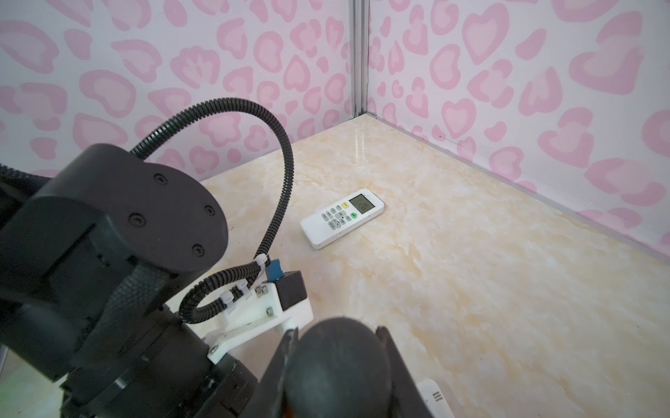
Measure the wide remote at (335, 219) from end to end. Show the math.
Real size: about 13.1 cm
Edges: (306, 236), (377, 196)
Size in the image = sqrt((377 - 306)^2 + (236 - 196)^2) = 81 px
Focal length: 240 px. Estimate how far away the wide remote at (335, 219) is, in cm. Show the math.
Depth = focal length * real size / size in the image = 240 * 13.1 / 81 = 38.8 cm
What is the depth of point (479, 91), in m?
0.42
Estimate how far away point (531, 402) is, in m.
0.21
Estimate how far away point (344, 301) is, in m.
0.29
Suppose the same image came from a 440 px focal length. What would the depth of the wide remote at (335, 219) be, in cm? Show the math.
Depth = focal length * real size / size in the image = 440 * 13.1 / 81 = 71.2 cm
